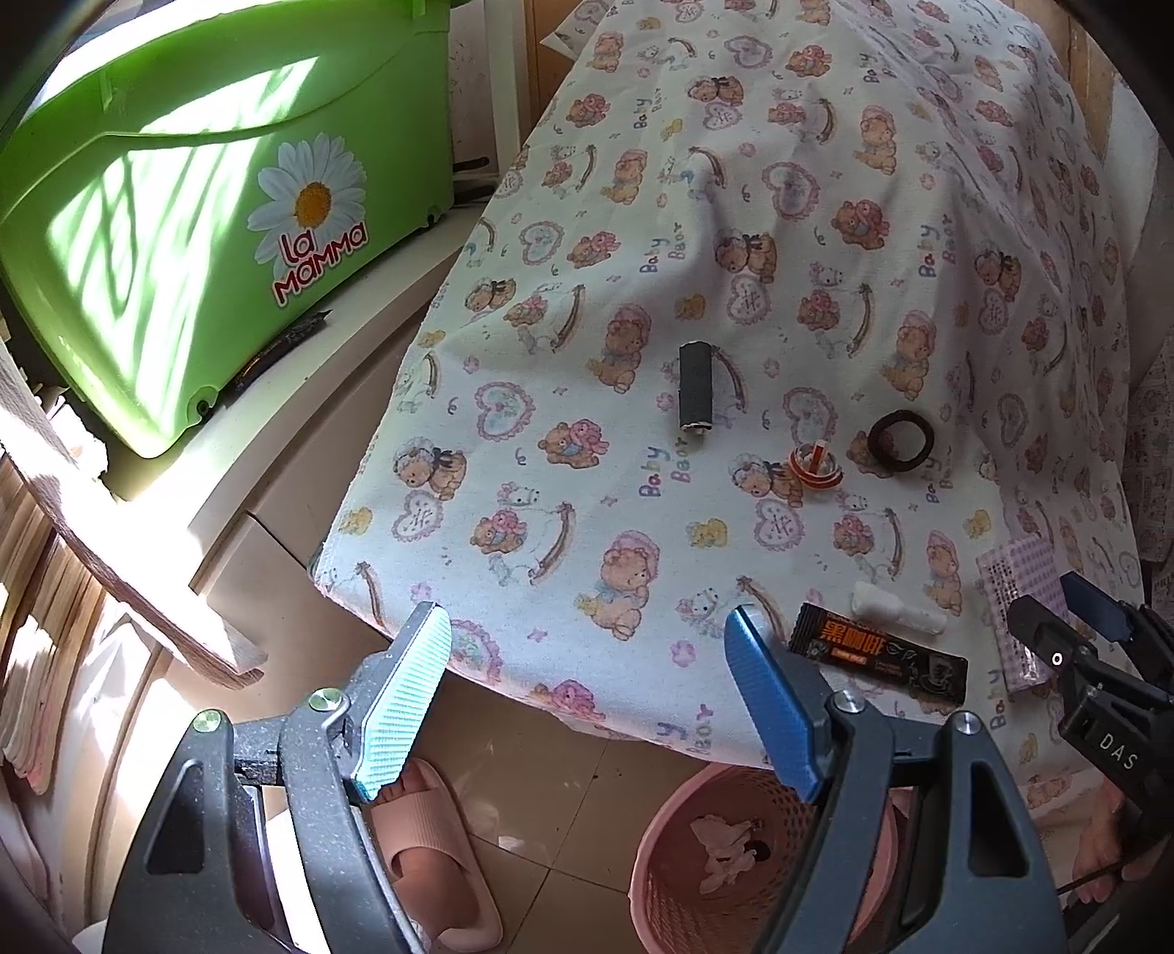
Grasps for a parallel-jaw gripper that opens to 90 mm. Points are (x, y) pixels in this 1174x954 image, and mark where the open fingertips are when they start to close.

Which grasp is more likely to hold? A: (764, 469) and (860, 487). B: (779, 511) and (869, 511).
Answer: A

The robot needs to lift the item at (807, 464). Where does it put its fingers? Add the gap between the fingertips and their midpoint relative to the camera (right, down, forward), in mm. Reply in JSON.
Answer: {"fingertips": [[773, 446], [855, 497]], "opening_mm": 51, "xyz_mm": [118, -10, 209]}

